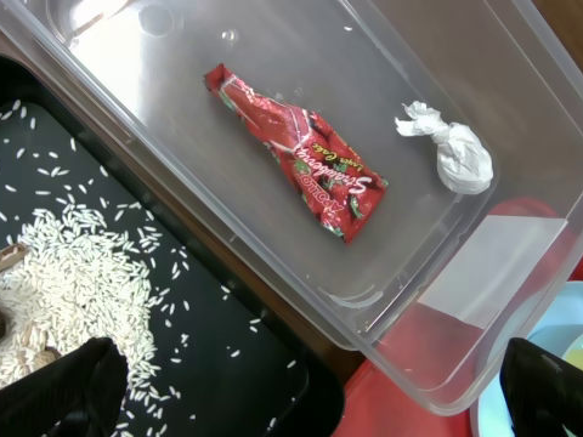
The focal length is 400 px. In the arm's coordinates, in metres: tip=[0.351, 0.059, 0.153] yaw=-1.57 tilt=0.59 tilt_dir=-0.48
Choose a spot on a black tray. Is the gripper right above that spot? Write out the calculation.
Black tray: pixel (228, 328)
Where the gripper would land: (236, 288)
Error right in the image ≈ -0.004 m
Error up in the image ≈ -0.025 m
Image right, in the arm's axes = (cos(yaw), sin(yaw)) = (cos(-1.57), sin(-1.57)) = (0.001, -1.000)
Image up, in the arm's axes = (-sin(yaw), cos(yaw)) = (1.000, 0.001)
Move = error right * image right + error up * image up = -0.004 * (0.001, -1.000) + (-0.025) * (1.000, 0.001) = (-0.025, 0.004) m
Target = tip + move = (0.351, 0.059) + (-0.025, 0.004) = (0.326, 0.063) m
Distance to move = sqrt((-0.025)^2 + 0.004^2) = 0.025 m
Lined up (within 0.02 m)? 0.025 >= 0.02, so no
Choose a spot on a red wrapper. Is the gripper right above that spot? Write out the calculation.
Red wrapper: pixel (294, 153)
Where the gripper would land: (236, 288)
Error right in the image ≈ 0.033 m
Error up in the image ≈ 0.085 m
Image right, in the arm's axes = (cos(yaw), sin(yaw)) = (cos(-1.57), sin(-1.57)) = (0.001, -1.000)
Image up, in the arm's axes = (-sin(yaw), cos(yaw)) = (1.000, 0.001)
Move = error right * image right + error up * image up = 0.033 * (0.001, -1.000) + 0.085 * (1.000, 0.001) = (0.085, -0.033) m
Target = tip + move = (0.351, 0.059) + (0.085, -0.033) = (0.436, 0.026) m
Distance to move = sqrt(0.085^2 + (-0.033)^2) = 0.091 m
Lined up (within 0.02 m)? 0.091 >= 0.02, so no
